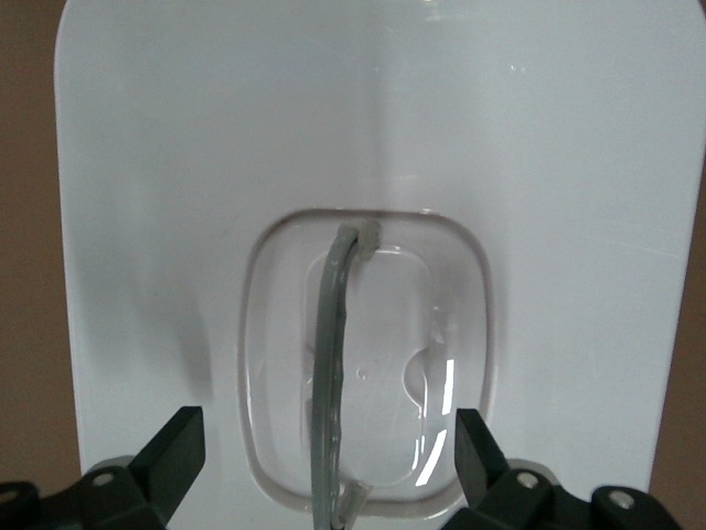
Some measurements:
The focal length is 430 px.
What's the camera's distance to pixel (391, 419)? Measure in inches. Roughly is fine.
Somewhere near 7 inches.
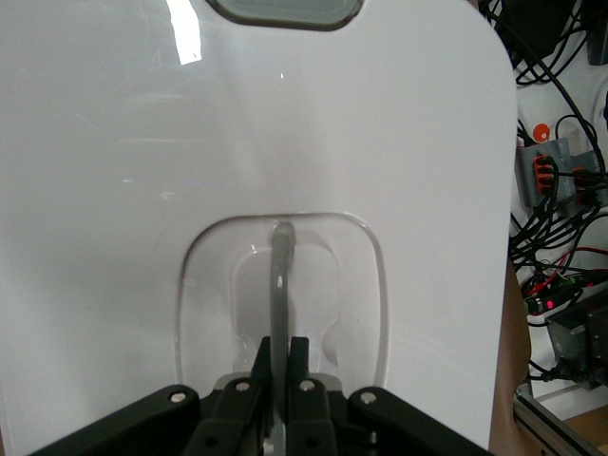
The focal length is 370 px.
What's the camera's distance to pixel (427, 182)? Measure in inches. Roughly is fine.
Somewhere near 7 inches.
